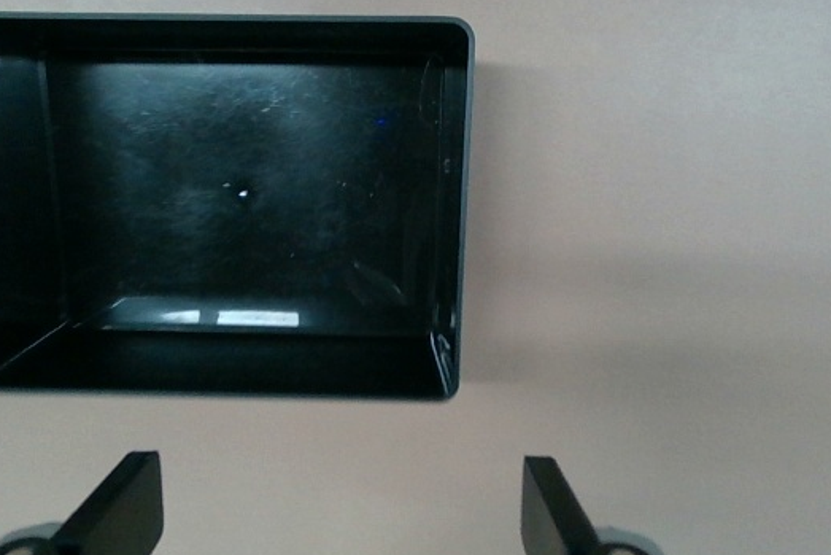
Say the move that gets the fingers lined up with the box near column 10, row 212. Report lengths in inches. 10.1 inches to the left, then 2.1 inches up
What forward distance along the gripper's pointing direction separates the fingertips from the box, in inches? about 11.1 inches
